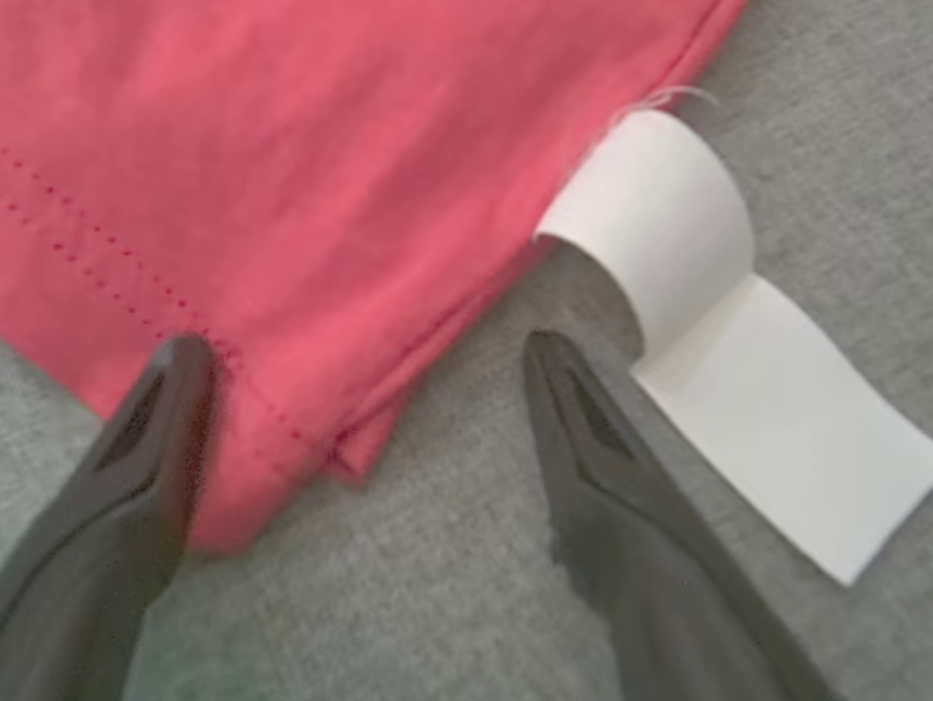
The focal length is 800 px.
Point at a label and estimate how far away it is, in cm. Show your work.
Location: (740, 356)
Edges: (590, 159), (889, 538)
Size in the image = sqrt((889 - 590)**2 + (538 - 159)**2) = 483 px
Physical size ~ 5.8 cm
Depth = focal length * physical size / size in the image = 800 * 5.8 / 483 = 9.6 cm
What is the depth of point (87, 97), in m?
0.107
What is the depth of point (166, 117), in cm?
10.7
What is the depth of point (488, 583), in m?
0.091
